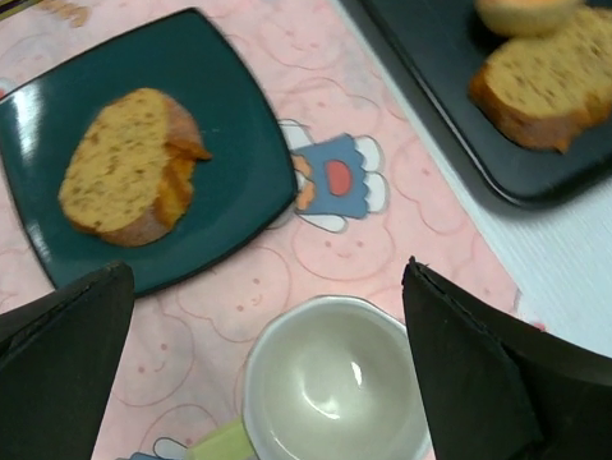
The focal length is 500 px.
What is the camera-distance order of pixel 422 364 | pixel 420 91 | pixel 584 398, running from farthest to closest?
pixel 420 91, pixel 422 364, pixel 584 398

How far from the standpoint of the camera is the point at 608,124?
0.349 metres

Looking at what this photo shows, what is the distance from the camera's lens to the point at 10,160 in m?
0.340

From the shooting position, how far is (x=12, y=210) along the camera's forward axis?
13.87 inches

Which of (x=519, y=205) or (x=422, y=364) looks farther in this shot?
(x=519, y=205)

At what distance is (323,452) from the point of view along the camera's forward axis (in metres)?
0.229

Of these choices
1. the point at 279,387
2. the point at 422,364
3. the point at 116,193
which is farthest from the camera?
the point at 116,193

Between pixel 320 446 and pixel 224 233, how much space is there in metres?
0.148

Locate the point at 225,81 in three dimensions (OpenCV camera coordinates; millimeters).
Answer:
(-57, -106, 351)

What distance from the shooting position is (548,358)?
3.18 inches

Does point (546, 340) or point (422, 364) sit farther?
point (422, 364)

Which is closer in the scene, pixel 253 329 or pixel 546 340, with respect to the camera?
pixel 546 340

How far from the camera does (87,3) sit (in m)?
0.387

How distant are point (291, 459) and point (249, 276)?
0.461 ft

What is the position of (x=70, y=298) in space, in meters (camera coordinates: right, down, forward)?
(-0.052, 0.015, 0.108)

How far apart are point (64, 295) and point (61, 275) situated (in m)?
0.241

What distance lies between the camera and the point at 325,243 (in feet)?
1.113

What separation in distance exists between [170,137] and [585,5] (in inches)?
12.55

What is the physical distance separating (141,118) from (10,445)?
10.89 inches

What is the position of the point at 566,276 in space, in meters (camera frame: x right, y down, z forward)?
(0.169, 0.030, 0.329)

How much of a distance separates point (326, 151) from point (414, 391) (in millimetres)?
183

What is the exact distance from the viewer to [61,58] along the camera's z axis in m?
0.376

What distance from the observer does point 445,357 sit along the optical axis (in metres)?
0.114
